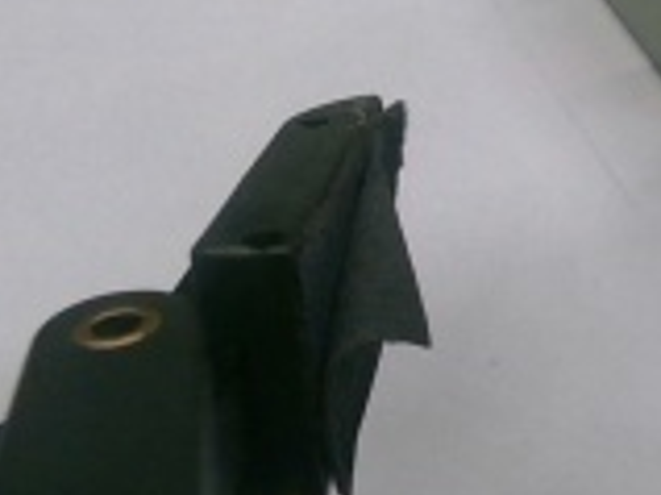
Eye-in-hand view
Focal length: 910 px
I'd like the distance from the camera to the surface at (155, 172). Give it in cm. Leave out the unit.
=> 21
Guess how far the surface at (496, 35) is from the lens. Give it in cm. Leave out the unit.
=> 22
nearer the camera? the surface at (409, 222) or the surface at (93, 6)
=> surface at (409, 222)
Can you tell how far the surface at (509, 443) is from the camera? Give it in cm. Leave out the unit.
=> 17
